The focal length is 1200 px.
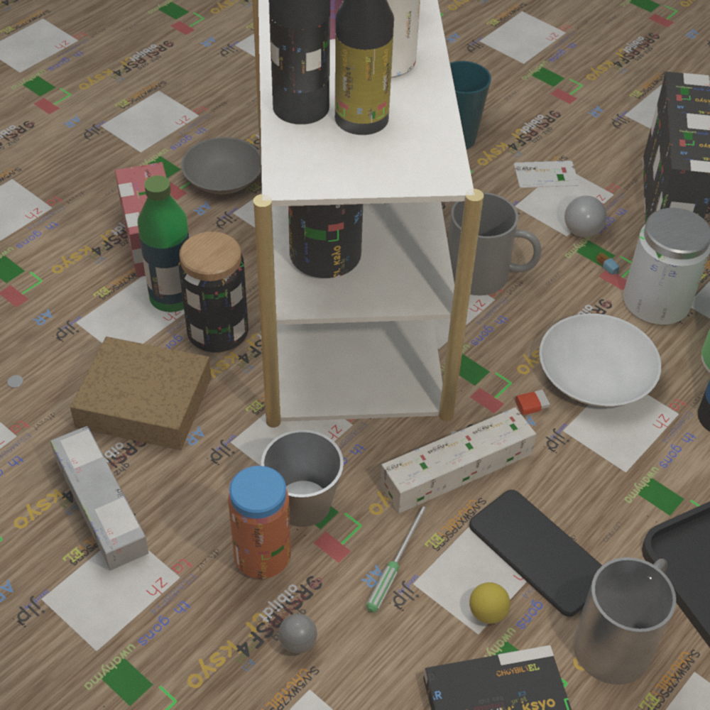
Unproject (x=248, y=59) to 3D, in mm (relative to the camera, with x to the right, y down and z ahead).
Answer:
(-169, -468, 1897)

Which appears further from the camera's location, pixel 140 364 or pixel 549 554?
pixel 140 364

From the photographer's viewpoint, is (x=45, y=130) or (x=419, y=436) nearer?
(x=419, y=436)

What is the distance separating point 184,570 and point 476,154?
0.789 metres

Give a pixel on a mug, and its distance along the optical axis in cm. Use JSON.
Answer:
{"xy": [630, 605], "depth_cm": 124.5}

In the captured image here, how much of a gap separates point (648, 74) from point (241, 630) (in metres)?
1.133

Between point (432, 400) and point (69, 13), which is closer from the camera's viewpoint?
point (432, 400)

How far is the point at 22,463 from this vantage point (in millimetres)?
1381

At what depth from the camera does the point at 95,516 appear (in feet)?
4.246

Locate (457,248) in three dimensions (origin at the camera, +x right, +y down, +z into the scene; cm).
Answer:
(13.1, -13.5, 152.8)

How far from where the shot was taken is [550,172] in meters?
1.733

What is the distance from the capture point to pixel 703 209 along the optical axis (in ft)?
5.088

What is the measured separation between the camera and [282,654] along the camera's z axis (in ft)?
4.043

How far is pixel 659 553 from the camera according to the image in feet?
4.322

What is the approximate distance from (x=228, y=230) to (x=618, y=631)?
2.578ft

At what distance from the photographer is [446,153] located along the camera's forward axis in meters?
1.213

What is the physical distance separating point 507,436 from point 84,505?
1.568 ft

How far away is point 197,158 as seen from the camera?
1713 millimetres

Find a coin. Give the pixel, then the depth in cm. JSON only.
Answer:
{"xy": [15, 381], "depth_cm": 145.7}
